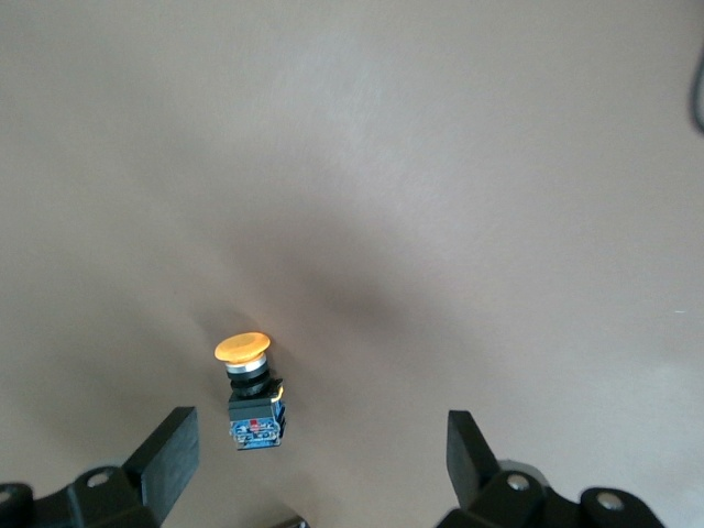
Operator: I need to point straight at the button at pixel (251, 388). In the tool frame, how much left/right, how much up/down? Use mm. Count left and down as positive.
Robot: [+62, +45]
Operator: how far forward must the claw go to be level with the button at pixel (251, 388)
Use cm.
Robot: 13.7
